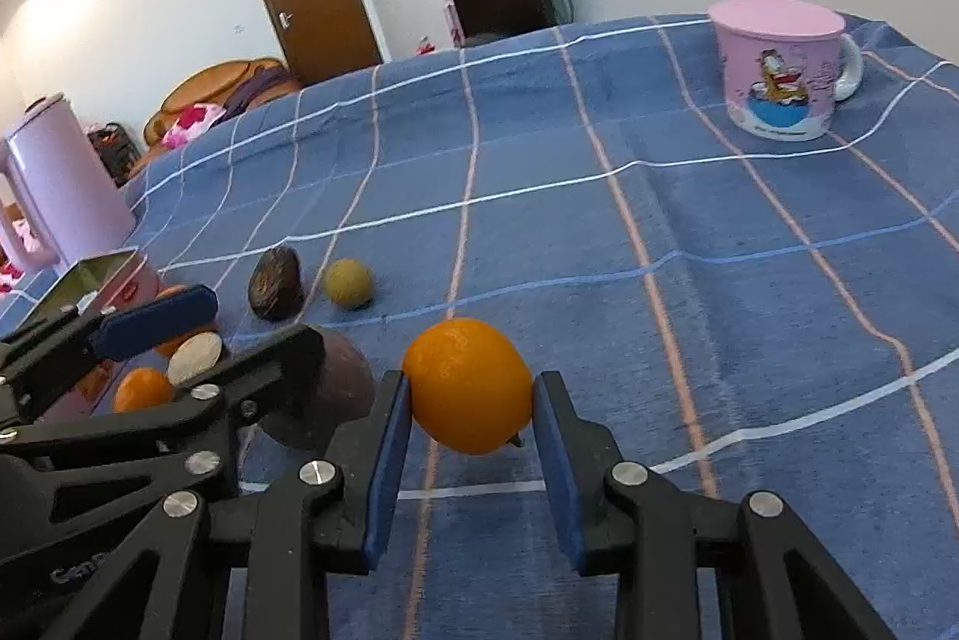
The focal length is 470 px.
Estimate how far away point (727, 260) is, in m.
0.186
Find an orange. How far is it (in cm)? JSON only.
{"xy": [472, 383], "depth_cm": 11.6}
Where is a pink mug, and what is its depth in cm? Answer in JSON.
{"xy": [779, 48], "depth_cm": 21.5}
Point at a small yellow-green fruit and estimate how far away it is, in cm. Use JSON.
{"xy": [347, 280], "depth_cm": 22.4}
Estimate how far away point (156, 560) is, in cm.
5.1
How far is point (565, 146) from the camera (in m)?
0.316
